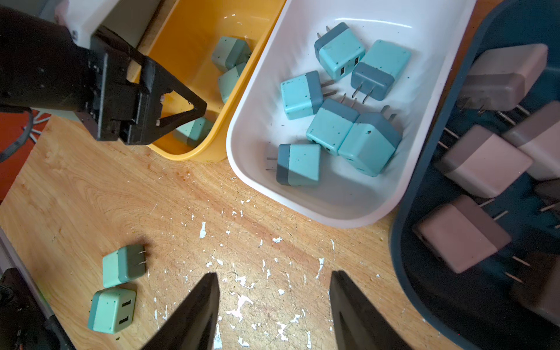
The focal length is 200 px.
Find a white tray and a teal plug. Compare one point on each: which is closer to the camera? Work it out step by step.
White tray: pixel (353, 198), depth ≈ 20.9 cm
Teal plug: pixel (125, 261), depth ≈ 25.3 cm
Compare the depths: 20.9 < 25.3
Closer to the camera: white tray
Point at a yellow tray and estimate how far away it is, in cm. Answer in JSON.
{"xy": [199, 22], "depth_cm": 30.9}
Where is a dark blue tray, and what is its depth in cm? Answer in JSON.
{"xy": [465, 304], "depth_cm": 16.4}
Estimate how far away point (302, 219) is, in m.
0.22
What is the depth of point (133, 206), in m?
0.31
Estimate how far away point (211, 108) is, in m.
0.30
